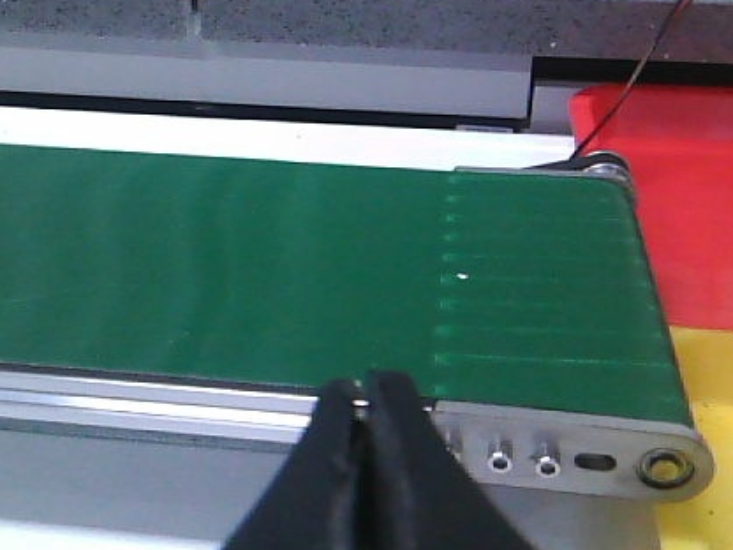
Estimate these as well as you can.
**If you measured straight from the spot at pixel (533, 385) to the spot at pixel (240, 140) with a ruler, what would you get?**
Around 35.3 cm

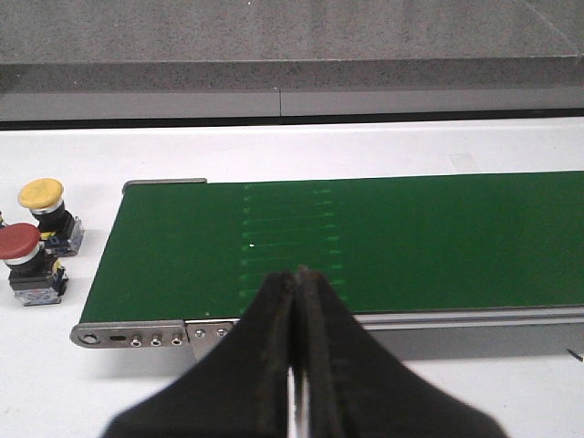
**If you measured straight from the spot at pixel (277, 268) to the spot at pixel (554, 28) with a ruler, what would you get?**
Around 54.8 cm

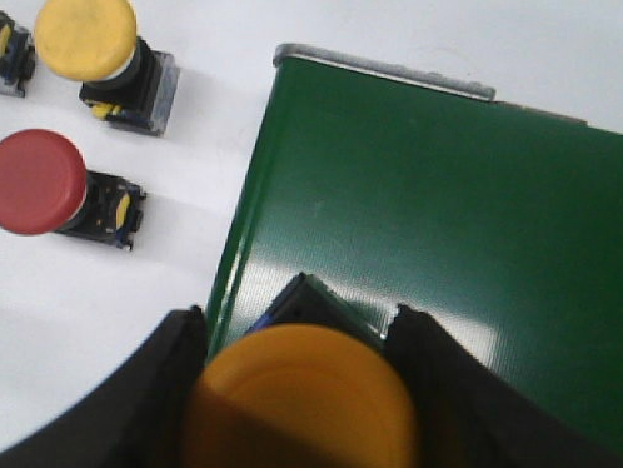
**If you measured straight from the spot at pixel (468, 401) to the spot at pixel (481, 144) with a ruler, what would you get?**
Around 14.4 cm

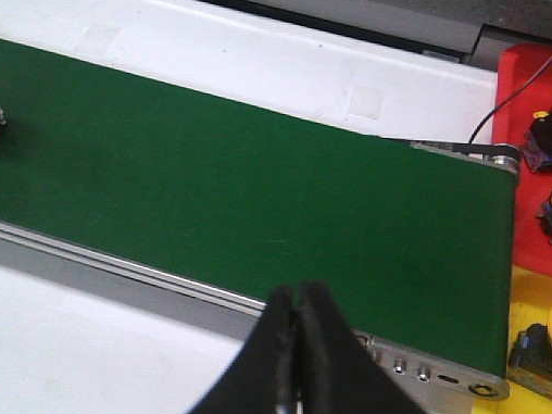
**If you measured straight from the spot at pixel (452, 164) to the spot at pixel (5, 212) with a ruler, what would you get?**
Around 29.7 cm

